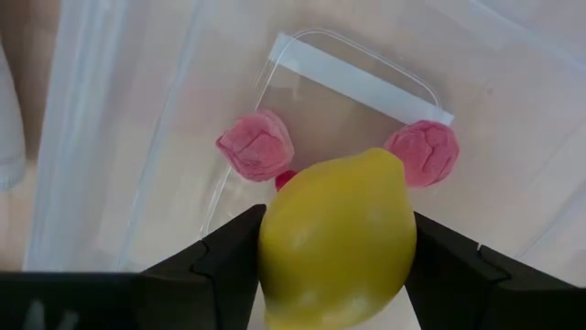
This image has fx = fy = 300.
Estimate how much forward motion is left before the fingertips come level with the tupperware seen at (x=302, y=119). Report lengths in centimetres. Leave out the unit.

3.3

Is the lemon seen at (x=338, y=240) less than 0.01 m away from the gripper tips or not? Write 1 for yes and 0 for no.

0

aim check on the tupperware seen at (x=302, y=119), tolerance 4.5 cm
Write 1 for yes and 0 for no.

1

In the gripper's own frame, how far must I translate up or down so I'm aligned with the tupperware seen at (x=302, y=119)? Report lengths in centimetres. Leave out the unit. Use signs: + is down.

-3.1

